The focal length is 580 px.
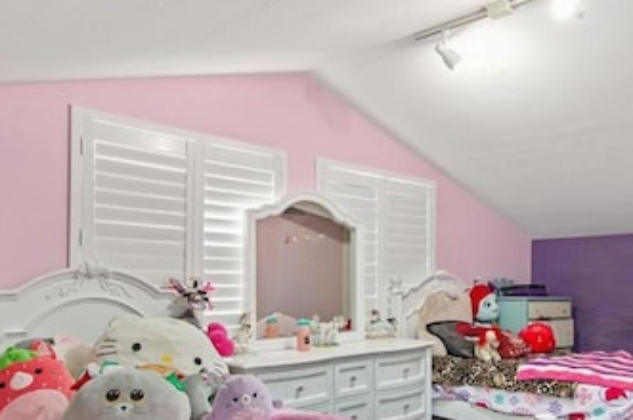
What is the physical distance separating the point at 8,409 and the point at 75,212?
1.00 meters

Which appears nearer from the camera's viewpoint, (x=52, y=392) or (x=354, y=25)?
(x=52, y=392)

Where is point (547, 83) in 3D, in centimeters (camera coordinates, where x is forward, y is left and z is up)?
(310, -126, 69)

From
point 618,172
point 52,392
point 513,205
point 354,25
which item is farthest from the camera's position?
point 513,205

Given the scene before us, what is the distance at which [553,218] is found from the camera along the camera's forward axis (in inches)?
182

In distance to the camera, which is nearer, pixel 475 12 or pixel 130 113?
pixel 475 12

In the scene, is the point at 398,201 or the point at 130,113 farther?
the point at 398,201

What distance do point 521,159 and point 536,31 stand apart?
1328mm

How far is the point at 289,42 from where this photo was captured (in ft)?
8.49

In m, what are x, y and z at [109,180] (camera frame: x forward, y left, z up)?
(2.91, 0.95, 0.12)

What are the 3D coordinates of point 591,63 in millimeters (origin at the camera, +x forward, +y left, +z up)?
(2873, -1400, 739)

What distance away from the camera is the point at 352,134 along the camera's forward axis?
3.94 meters

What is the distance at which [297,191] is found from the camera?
3591mm

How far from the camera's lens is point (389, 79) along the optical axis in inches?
137

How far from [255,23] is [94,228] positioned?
127 cm

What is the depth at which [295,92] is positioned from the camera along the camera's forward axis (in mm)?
3677

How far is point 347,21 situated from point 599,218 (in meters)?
3.06

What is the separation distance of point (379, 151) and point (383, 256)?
734 mm

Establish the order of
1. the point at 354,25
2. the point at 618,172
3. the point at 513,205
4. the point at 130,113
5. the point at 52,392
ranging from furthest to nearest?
1. the point at 513,205
2. the point at 618,172
3. the point at 130,113
4. the point at 354,25
5. the point at 52,392

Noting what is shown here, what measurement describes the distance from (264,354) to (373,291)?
3.47 feet

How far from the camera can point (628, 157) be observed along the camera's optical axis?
354 cm

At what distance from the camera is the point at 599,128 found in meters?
3.36

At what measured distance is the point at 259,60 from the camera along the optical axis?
2908mm
